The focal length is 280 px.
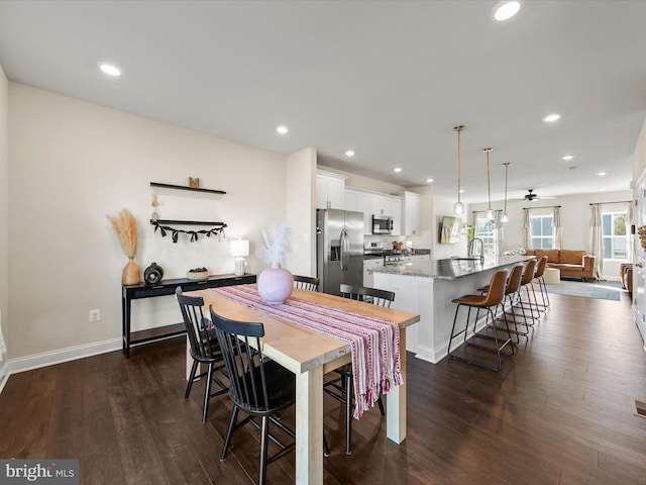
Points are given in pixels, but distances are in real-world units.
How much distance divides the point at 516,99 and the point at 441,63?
1.17 m

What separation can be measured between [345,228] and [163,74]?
10.6 feet

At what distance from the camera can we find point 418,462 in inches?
62.2

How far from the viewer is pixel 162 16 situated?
1.83m

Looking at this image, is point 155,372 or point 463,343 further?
point 463,343

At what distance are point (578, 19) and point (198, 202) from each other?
13.2 feet

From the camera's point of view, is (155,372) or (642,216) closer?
(155,372)

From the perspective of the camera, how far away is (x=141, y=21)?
1877mm

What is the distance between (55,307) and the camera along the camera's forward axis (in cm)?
286

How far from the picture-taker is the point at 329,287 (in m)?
4.50

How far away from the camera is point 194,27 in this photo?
1934mm

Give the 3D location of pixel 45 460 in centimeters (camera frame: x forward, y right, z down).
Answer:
(159, -158, 124)

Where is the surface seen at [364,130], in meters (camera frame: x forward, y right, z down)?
(3.76, 0.57, -1.51)

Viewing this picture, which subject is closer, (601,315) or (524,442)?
(524,442)

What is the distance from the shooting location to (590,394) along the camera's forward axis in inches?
89.3

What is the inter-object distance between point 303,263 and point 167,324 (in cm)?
204

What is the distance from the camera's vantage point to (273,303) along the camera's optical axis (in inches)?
82.0

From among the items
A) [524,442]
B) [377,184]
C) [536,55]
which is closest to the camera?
[524,442]

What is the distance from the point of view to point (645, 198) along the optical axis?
330cm

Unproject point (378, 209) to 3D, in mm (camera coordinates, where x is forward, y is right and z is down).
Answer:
(6266, 1242, -740)

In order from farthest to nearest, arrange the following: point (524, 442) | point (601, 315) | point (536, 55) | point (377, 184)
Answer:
point (377, 184) > point (601, 315) > point (536, 55) > point (524, 442)

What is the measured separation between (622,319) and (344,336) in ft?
17.9

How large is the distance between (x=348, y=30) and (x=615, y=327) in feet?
17.0
